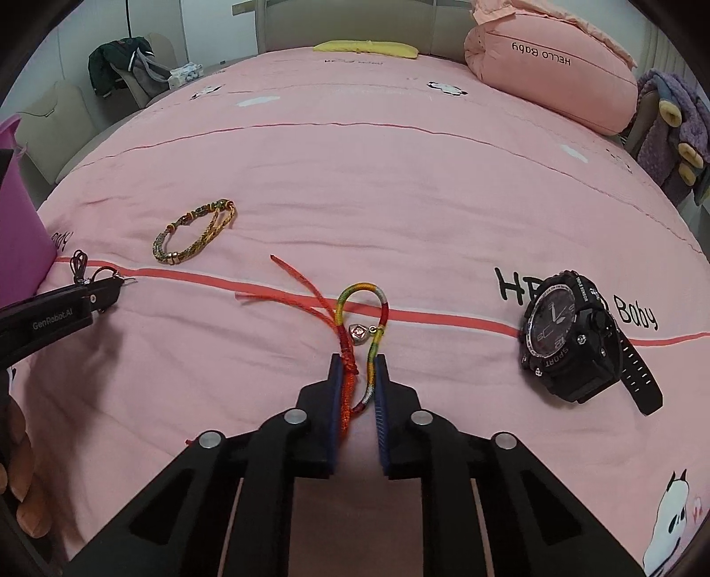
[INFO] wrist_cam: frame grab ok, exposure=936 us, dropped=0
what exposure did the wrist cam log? 936 us
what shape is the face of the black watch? round
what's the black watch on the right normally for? It's worn on the wrist to tell the time.
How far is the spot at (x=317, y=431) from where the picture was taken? About 3.0 in.
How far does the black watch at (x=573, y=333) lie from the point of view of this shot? About 3.5 in.
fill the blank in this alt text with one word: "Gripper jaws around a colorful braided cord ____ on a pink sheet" bracelet
